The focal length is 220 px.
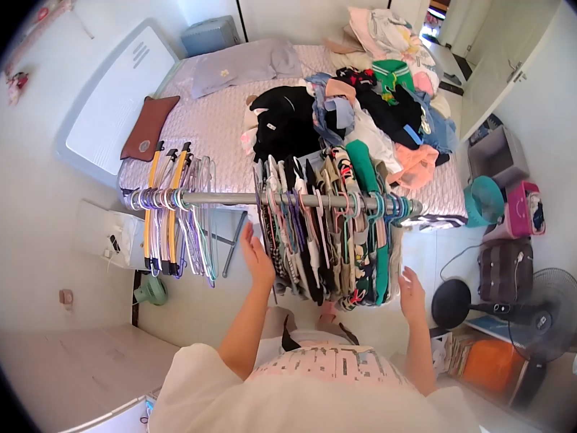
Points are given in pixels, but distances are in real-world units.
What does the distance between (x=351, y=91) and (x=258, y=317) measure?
918 mm

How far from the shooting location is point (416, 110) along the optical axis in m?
0.807

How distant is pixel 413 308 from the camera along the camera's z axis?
0.392 meters

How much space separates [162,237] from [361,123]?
84.9cm

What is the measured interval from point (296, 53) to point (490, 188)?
5.034 feet

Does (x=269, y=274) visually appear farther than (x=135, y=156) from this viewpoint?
No

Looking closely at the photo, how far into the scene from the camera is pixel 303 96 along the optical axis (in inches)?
33.35

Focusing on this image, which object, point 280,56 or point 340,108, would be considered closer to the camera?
point 340,108

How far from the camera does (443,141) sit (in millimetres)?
868

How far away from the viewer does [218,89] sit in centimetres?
110.9

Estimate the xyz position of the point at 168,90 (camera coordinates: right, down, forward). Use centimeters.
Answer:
(-85.7, -87.0, 119.3)

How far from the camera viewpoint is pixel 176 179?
57.6cm

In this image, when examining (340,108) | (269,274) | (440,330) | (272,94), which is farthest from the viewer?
(440,330)

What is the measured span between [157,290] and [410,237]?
1.645 meters

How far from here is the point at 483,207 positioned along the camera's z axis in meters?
1.082

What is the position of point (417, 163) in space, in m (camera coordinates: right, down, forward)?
(0.569, -0.242, 0.848)

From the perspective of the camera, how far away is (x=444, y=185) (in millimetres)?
838

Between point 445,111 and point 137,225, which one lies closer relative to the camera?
point 445,111

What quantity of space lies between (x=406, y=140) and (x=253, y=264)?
83.2 centimetres

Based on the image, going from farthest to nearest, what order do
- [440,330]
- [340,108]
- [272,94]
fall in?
[440,330], [272,94], [340,108]

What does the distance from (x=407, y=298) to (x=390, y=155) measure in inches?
26.19

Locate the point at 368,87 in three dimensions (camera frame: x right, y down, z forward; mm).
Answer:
(358, -601, 857)

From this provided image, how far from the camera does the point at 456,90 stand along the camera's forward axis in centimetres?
140.7
